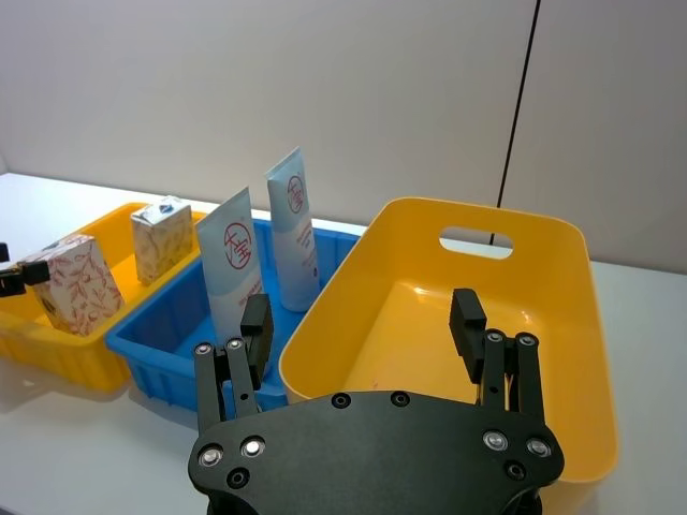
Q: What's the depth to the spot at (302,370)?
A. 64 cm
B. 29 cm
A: B.
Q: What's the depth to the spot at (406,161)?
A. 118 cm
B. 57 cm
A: B.
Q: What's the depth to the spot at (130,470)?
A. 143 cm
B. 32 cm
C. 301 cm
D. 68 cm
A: B.
